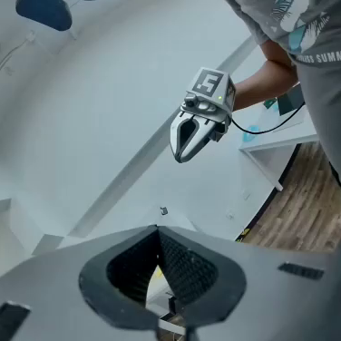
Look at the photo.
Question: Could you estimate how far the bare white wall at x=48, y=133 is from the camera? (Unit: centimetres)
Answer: 94.0 centimetres from the camera.

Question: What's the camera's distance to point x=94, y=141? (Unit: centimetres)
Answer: Estimated at 101.0 centimetres.

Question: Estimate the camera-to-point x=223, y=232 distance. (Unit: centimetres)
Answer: I'd estimate 133.9 centimetres.

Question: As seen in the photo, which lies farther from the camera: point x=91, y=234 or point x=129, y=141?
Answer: That would be point x=91, y=234.

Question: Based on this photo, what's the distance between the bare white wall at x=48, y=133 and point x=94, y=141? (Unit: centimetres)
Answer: Best guess: 49.4 centimetres.

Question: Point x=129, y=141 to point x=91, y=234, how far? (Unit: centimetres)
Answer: About 104.1 centimetres, straight-line.

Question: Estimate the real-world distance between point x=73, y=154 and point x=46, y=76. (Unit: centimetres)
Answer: approx 94.0 centimetres

